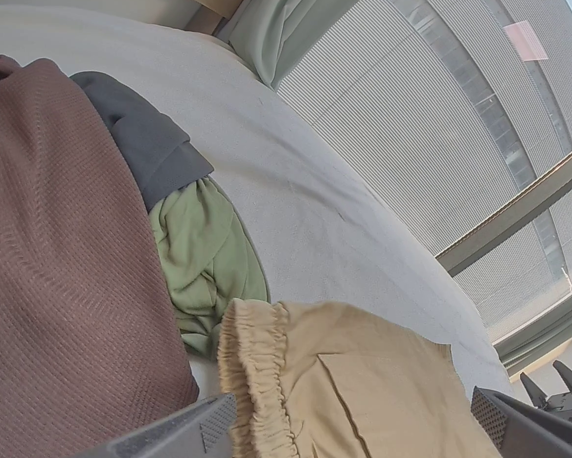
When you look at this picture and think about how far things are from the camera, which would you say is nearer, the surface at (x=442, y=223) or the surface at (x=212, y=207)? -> the surface at (x=212, y=207)
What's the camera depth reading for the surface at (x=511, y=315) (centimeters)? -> about 134.4 centimetres
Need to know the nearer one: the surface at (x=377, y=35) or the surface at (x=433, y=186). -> the surface at (x=377, y=35)
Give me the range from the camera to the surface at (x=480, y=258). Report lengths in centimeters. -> about 115.9 centimetres
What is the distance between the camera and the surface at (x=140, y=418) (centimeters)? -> about 9.1 centimetres
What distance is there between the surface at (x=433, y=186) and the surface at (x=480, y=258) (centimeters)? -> about 52.0 centimetres
